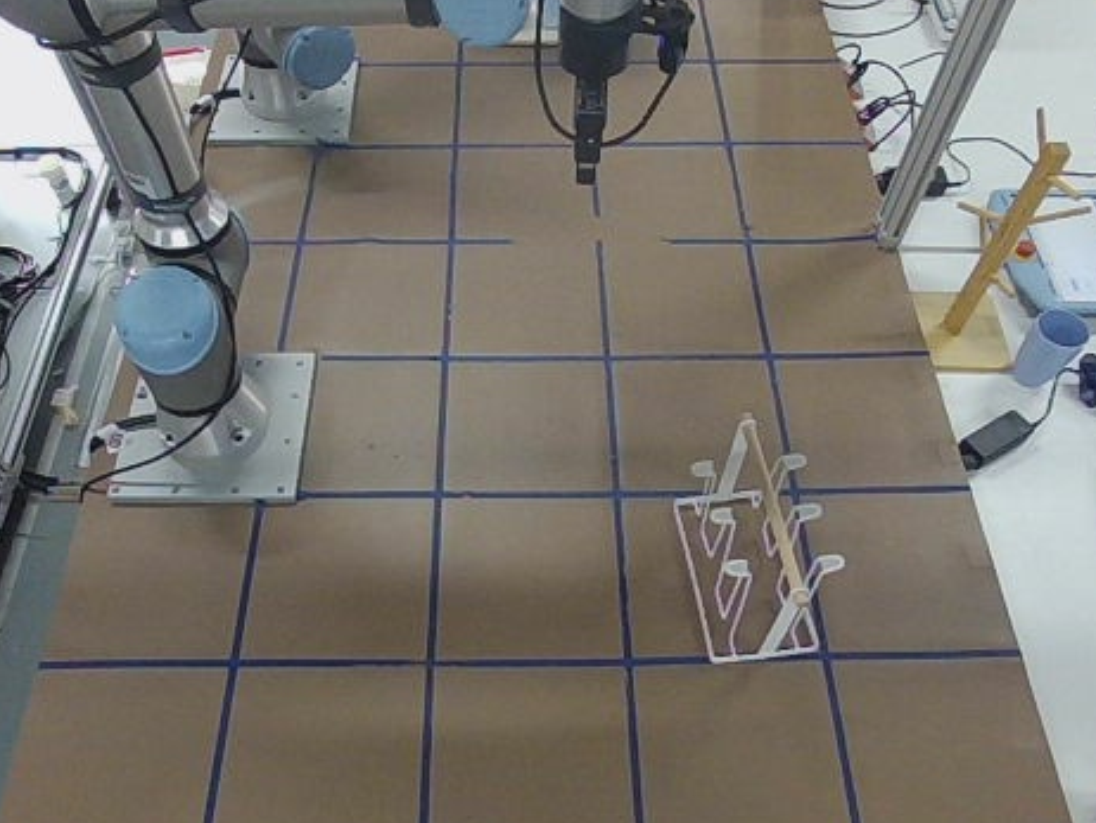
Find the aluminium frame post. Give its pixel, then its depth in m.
(983, 27), 1.103 m
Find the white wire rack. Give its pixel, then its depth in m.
(755, 577), 1.117 m
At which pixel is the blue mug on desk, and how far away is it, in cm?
(1054, 340), 129.6 cm
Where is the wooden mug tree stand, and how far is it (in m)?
(957, 330), 1.397 m
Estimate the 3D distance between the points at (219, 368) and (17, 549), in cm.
129.7
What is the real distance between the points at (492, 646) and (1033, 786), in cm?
63.2
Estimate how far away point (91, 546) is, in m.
1.15
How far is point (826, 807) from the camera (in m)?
0.97
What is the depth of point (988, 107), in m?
1.70
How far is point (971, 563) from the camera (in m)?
1.12
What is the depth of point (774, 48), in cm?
168.5
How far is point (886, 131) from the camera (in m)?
1.66
